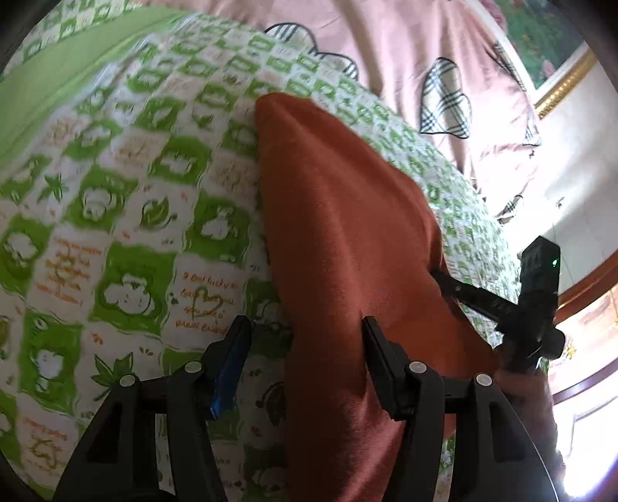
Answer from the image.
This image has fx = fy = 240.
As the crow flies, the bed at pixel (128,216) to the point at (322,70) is 37.2 cm.
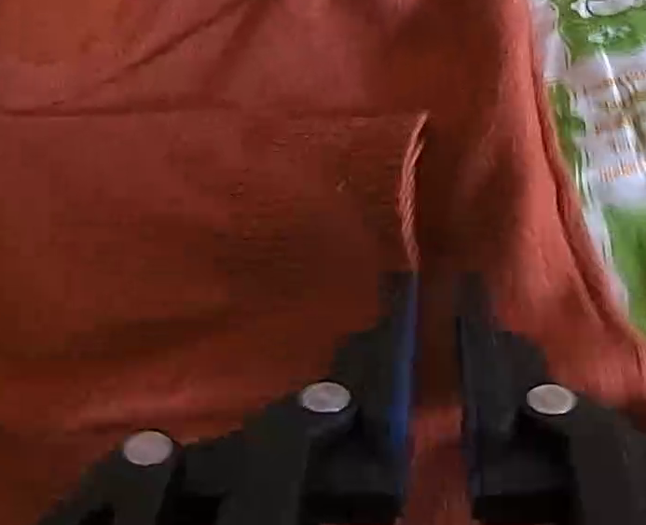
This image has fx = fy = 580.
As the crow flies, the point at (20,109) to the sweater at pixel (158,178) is 12.0 cm.
